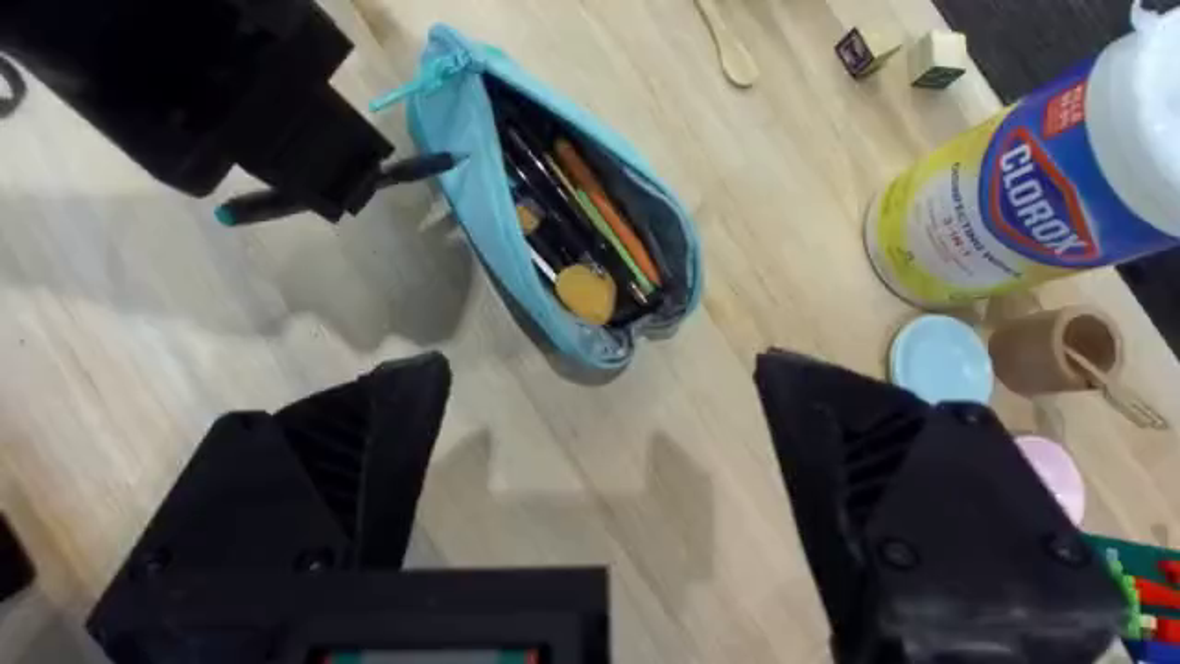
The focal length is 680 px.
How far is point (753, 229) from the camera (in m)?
0.485
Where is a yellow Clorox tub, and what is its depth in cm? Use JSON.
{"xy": [1005, 194], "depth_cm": 37.0}
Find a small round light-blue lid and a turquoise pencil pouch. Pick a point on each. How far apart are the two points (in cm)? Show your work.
Small round light-blue lid: at (941, 356), depth ≈ 48.3 cm
Turquoise pencil pouch: at (552, 220), depth ≈ 42.4 cm
Offset in the image plane ≈ 28.9 cm
Depth offset = 48.3 - 42.4 = 5.9 cm
Total distance = √(offset in the image plane² + depth offset²) = √(28.9² + 5.9²) = 29.5 cm
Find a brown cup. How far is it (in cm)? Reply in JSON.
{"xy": [1059, 345], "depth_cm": 45.2}
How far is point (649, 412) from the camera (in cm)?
44.8
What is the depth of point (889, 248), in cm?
47.2
